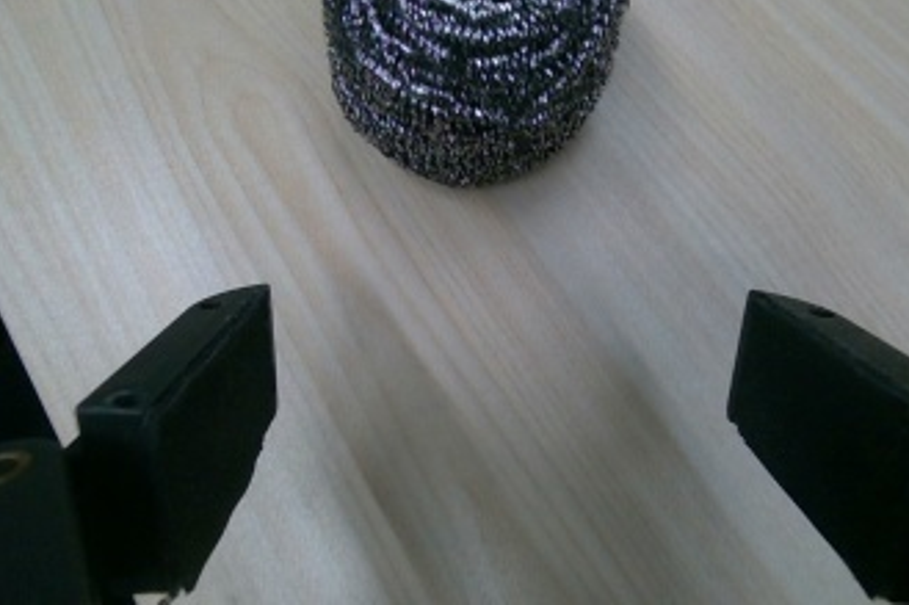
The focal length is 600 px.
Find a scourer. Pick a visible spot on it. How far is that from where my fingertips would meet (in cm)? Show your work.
Where the fingertips would meet: pixel (491, 308), depth ≈ 11.2 cm
Scourer: pixel (476, 53), depth ≈ 10.2 cm
Ahead = object depth - fingertip depth = 10.2 - 11.2 = -1.0 cm
Right of the fingertips ≈ -0.3 cm
Down from the fingertips ≈ -4.4 cm
Total distance = √(ahead² + right² + down²) = √((-1.0)² + (-0.3)² + (-4.4)²) = 4.5 cm
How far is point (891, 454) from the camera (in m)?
0.06
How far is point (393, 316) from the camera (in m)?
0.13
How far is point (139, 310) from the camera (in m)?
0.13
